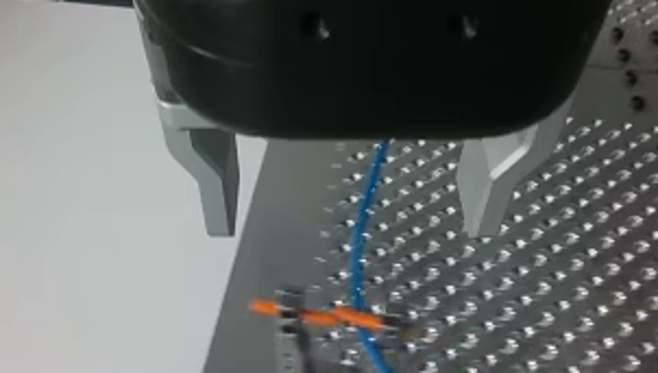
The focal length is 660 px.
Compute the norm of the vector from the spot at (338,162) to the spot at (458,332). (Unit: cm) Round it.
About 14 centimetres.

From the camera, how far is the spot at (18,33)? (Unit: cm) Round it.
About 162 centimetres.

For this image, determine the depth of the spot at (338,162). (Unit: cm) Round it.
About 44 centimetres.

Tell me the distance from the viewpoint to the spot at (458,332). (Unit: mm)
About 351 millimetres.

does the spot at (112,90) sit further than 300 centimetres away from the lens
No.

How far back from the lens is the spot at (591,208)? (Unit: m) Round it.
About 0.42 metres.

